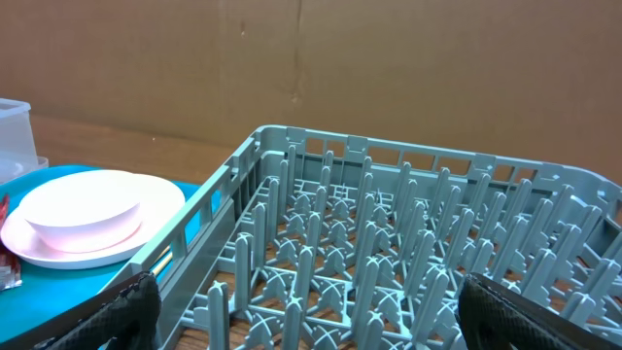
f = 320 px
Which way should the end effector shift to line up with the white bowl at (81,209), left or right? From the hand's current position, the white bowl at (81,209) is to the left.
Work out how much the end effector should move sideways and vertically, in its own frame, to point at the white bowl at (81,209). The sideways and vertical offset from the gripper's axis to the white bowl at (81,209) is 238 millimetres left and 98 millimetres down.
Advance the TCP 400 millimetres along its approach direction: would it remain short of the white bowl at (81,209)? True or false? False
